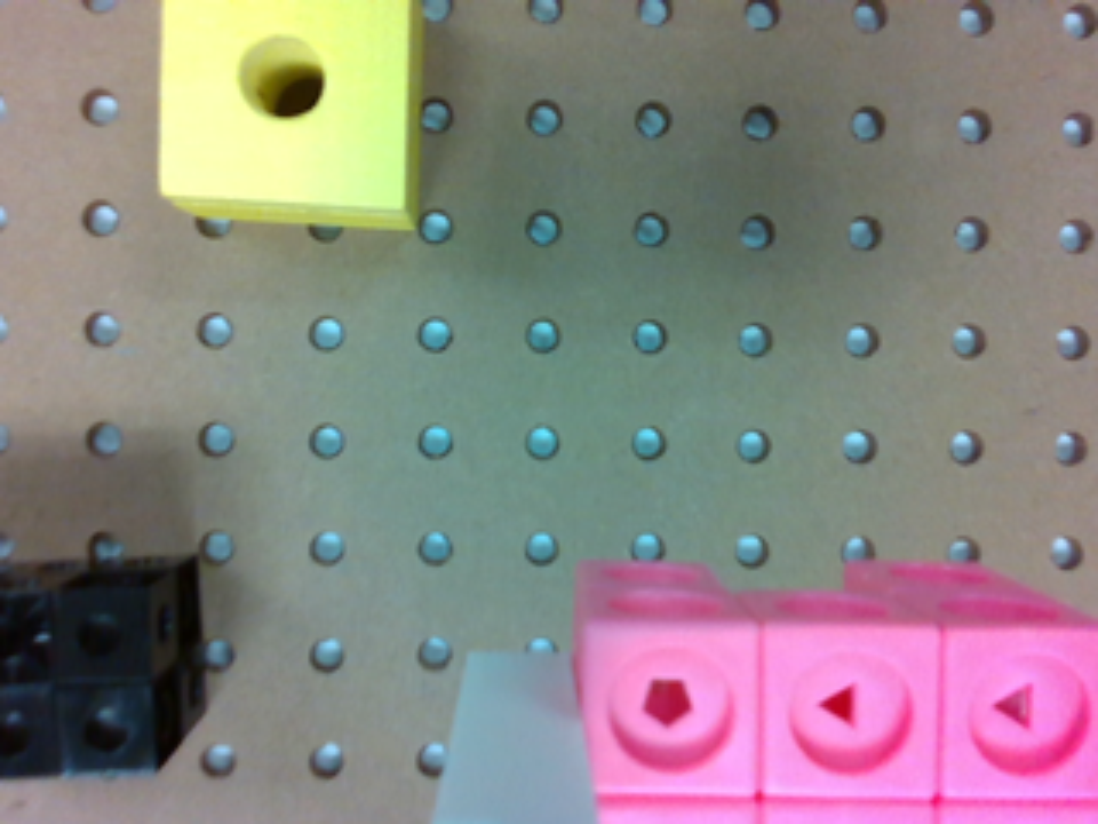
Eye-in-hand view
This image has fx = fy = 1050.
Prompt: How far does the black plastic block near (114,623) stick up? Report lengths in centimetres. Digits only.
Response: 3.7

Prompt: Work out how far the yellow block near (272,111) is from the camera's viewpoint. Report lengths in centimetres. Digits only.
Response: 23.6

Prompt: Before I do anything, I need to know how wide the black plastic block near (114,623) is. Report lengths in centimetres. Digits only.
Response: 2.3

